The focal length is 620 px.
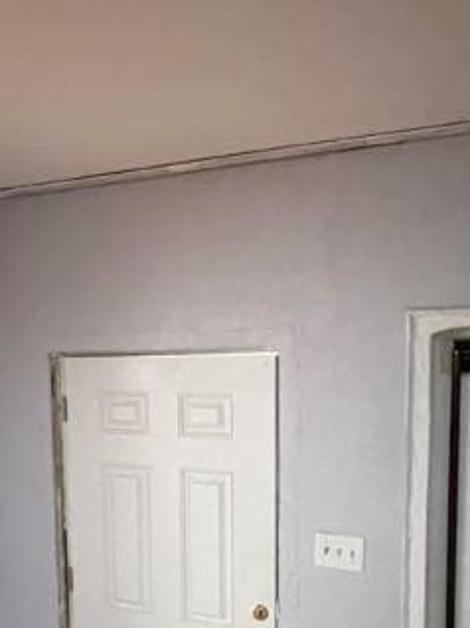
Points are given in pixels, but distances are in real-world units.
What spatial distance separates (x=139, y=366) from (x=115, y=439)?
0.96 feet

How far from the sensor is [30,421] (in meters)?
2.32

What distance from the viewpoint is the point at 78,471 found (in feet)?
7.44

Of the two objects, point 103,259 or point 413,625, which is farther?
point 103,259

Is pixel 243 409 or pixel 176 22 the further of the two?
pixel 243 409

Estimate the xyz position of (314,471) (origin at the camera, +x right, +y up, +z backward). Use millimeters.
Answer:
(254, -524, -1973)

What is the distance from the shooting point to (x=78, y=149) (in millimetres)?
1908

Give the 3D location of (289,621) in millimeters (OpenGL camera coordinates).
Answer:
(182, -1051, -1974)

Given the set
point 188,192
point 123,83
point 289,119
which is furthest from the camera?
point 188,192

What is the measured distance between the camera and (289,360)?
2.02m

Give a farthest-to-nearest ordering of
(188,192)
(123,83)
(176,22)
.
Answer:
(188,192), (123,83), (176,22)

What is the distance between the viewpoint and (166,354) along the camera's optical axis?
2162mm

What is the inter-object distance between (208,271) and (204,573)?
107 centimetres

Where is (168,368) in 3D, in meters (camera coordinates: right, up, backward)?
(-0.24, -0.21, -2.16)

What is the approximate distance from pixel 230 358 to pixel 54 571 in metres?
1.12

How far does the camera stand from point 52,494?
2281mm

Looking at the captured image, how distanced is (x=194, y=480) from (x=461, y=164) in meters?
1.29

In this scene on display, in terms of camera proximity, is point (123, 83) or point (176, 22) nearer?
point (176, 22)

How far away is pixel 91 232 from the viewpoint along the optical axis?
2257 mm

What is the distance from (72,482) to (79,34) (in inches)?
62.8

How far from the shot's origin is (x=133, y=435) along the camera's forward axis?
7.22 feet

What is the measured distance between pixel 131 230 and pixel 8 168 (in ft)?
1.45

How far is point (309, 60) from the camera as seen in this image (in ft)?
4.70
